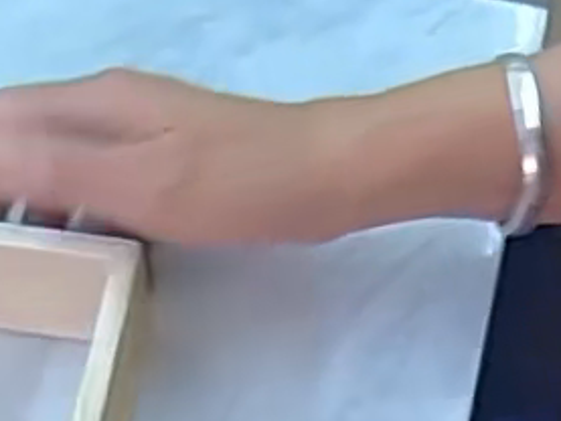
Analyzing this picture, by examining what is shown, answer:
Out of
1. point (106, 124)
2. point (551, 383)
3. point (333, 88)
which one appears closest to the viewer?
point (106, 124)

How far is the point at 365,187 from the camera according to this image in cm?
36.5

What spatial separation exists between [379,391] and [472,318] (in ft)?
0.146

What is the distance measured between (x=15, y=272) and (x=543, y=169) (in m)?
0.177

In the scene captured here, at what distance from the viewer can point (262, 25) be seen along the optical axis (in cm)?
50.5

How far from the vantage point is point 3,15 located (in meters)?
0.510

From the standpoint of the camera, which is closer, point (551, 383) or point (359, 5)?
point (359, 5)

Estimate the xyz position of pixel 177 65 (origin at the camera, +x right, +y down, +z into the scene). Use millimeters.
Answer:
(-46, -64, 496)

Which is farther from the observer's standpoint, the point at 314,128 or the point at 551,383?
the point at 551,383

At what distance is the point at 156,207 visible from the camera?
0.354 m

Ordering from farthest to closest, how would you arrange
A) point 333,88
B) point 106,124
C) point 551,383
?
point 551,383
point 333,88
point 106,124

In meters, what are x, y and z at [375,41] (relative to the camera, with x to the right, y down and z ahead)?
(0.043, -0.076, 0.505)

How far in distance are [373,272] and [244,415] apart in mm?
74

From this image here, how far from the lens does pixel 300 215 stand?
368 millimetres

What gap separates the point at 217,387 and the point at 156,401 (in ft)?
0.070

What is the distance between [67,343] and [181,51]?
0.149 meters

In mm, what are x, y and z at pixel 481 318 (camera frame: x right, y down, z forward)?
(73, 39, 415)

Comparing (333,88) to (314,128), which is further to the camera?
(333,88)

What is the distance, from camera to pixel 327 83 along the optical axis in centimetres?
49.2

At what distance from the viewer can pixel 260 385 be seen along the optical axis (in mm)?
400

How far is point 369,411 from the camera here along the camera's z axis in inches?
15.62

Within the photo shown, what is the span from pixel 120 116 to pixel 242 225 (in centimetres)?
5.2

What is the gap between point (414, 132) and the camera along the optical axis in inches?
14.30
